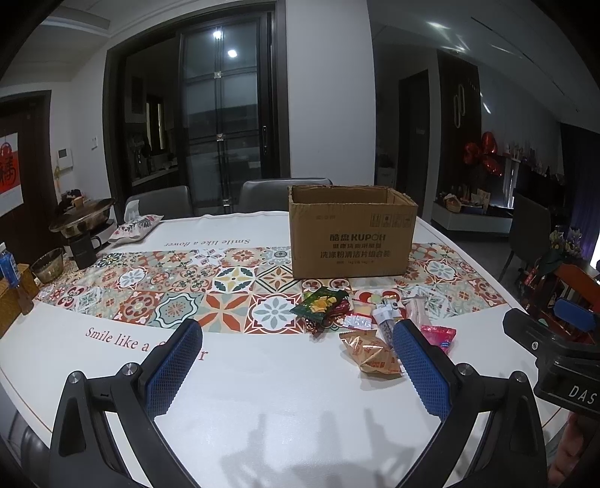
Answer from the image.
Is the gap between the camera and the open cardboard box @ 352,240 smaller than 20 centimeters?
No.
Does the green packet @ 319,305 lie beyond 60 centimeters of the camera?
No.
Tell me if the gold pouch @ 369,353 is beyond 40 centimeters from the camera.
No.
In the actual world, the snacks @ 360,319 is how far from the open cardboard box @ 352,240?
14.1 centimeters.
